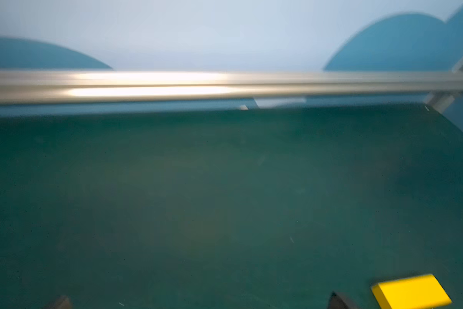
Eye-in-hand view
If the end effector travels 0.2 m straight along where it's pointed, does it stop short of the yellow bar located at (414, 294)?
no
Where does the yellow bar located at (414, 294) sit, left or right, with respect to the gripper?
right
